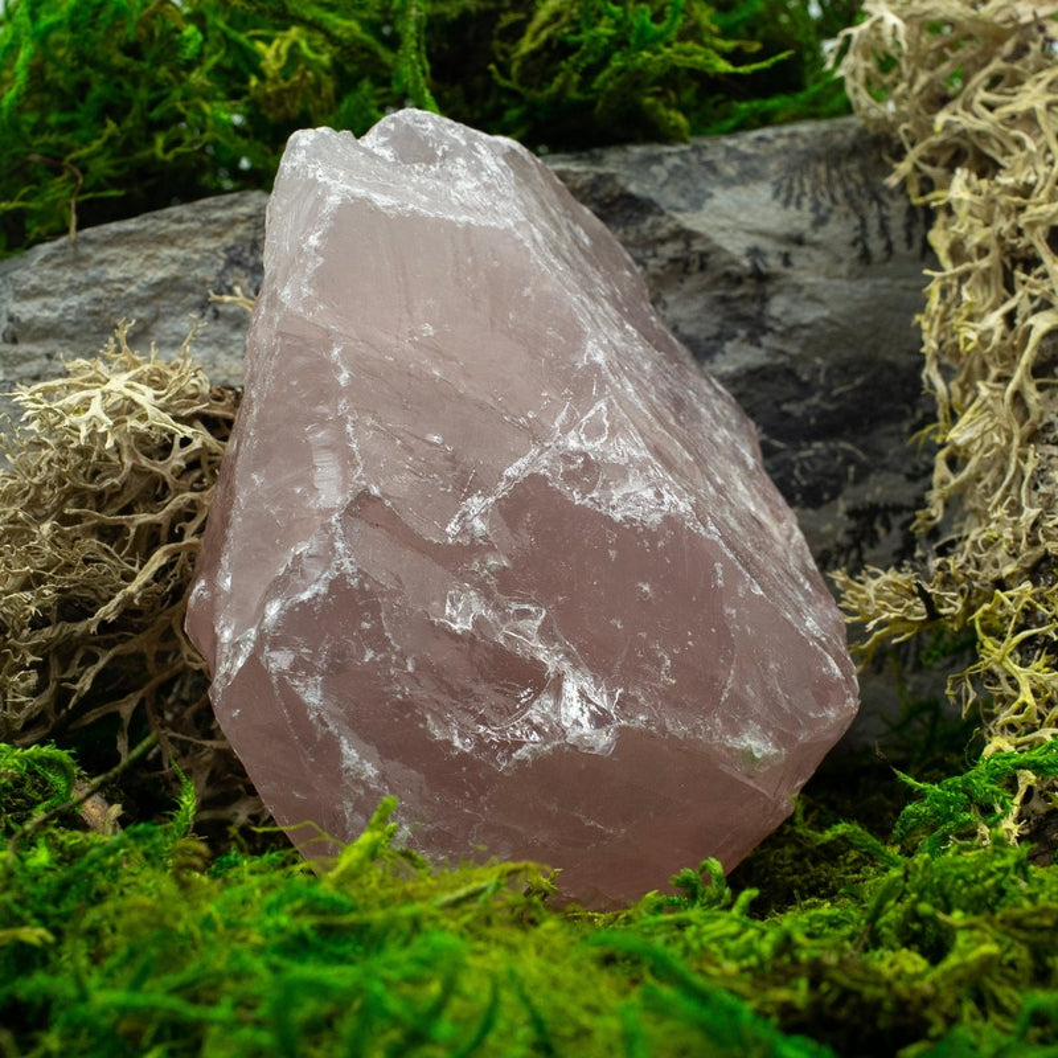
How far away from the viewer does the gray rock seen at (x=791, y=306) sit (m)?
0.248
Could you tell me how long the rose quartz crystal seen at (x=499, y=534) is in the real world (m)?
0.083
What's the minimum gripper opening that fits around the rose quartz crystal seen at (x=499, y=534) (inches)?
2.3
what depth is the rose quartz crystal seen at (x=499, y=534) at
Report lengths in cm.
17.7
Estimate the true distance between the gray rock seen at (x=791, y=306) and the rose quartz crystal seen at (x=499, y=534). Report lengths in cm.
8.7
